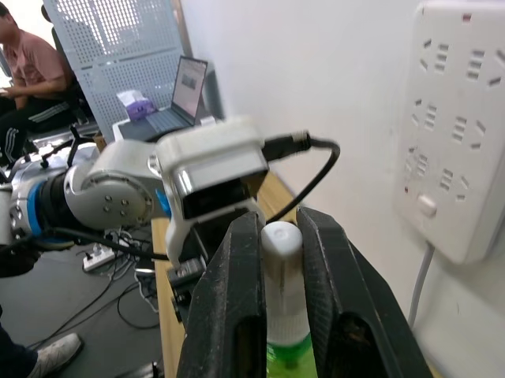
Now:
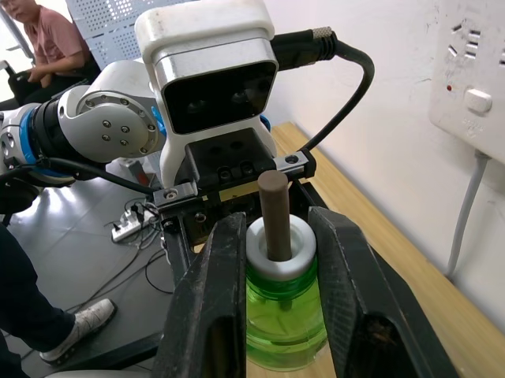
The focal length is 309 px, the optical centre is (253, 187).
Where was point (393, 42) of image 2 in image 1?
[364, 137]
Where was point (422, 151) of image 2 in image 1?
[386, 226]
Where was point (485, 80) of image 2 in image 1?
[431, 193]
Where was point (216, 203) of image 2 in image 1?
hidden
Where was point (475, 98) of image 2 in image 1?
[424, 203]
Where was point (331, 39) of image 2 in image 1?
moved
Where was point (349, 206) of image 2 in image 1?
hidden
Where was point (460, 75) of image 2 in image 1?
[414, 184]
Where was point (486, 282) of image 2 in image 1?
[438, 341]
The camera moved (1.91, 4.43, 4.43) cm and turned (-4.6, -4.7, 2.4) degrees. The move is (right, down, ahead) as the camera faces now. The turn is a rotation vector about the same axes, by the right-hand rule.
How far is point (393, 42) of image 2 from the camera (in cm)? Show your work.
In image 1: (364, 137)
Lens distortion: small
Without the rotation = (364, 137) rotated by (4.6, 4.7, -2.4) degrees = (393, 104)
Parallax in y = 104 - 42 = 62 px
Pixels from centre = 104 - 187 = -83 px
Depth = (focal length * move down - pixels from centre * move ahead) / parallax = (309 * 4.43 - (-83) * 4.43) / 62 = (1368.87 - (-367.69)) / 62 = 1736.56 / 62 = 28.0 cm
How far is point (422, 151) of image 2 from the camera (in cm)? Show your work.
In image 1: (386, 226)
Lens distortion: small
Without the rotation = (386, 226) rotated by (4.6, 4.7, -2.4) degrees = (417, 196)
Parallax in y = 196 - 151 = 45 px
Pixels from centre = 196 - 187 = 9 px
Depth = (focal length * move down - pixels from centre * move ahead) / parallax = (309 * 4.43 - 9 * 4.43) / 45 = (1368.87 - 39.87) / 45 = 1329 / 45 = 29.5 cm
